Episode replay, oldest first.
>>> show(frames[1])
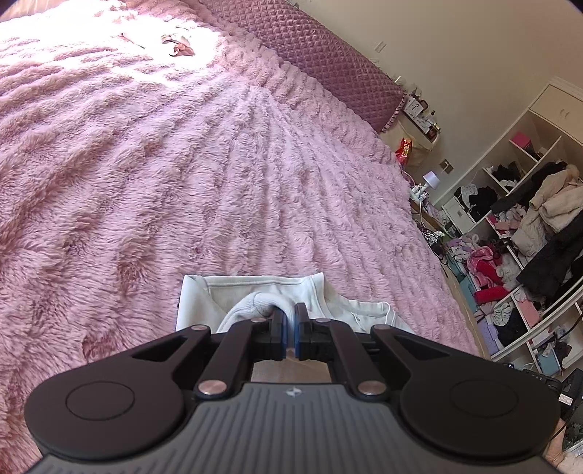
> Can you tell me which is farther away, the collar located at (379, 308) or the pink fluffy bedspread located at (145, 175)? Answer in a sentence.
Checking the collar located at (379, 308) against the pink fluffy bedspread located at (145, 175), the farther from the camera turns out to be the collar.
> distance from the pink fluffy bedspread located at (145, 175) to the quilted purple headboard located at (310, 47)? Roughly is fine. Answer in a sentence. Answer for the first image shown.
The distance from the pink fluffy bedspread located at (145, 175) to the quilted purple headboard located at (310, 47) is 5 feet.
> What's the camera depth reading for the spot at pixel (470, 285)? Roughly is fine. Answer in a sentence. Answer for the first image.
The camera sees the spot at pixel (470, 285) at a depth of 6 feet.
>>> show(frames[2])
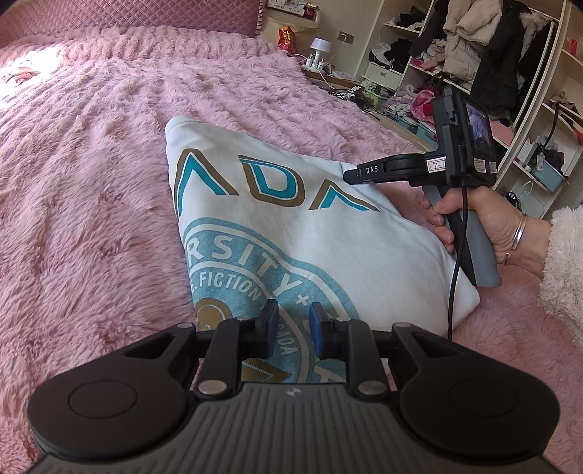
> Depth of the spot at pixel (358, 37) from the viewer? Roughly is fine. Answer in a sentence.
Along the camera's viewing axis, the spot at pixel (358, 37) is 6 feet out.
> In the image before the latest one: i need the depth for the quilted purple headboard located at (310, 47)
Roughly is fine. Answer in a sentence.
The quilted purple headboard located at (310, 47) sits 5 feet from the camera.
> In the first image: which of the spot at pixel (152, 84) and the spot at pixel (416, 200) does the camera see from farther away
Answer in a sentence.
Between the spot at pixel (416, 200) and the spot at pixel (152, 84), the one that lies farther from the camera is the spot at pixel (416, 200).
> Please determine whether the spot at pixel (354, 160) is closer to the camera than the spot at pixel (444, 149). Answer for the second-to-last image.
Yes.
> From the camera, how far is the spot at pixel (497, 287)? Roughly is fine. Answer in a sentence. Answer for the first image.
The spot at pixel (497, 287) appears at a camera distance of 6 feet.
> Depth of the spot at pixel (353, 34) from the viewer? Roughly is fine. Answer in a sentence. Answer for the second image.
The distance from the camera to the spot at pixel (353, 34) is 6 feet.
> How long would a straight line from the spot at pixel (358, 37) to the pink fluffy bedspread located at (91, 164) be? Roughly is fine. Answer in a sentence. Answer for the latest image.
Going straight from the spot at pixel (358, 37) to the pink fluffy bedspread located at (91, 164) covers 9 feet.
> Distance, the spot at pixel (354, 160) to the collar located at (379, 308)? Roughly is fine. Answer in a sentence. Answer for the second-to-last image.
The Euclidean distance from the spot at pixel (354, 160) to the collar located at (379, 308) measures 3 feet.
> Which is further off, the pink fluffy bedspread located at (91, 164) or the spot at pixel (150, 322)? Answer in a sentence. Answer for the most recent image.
Between the pink fluffy bedspread located at (91, 164) and the spot at pixel (150, 322), the more distant from the lens is the pink fluffy bedspread located at (91, 164).
